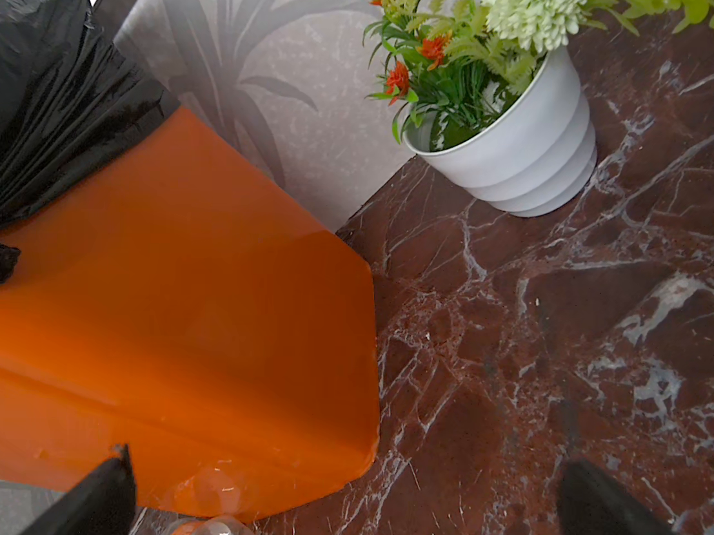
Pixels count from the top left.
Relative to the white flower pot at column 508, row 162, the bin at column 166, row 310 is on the left in the image.
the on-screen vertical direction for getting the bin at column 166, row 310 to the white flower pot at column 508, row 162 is up
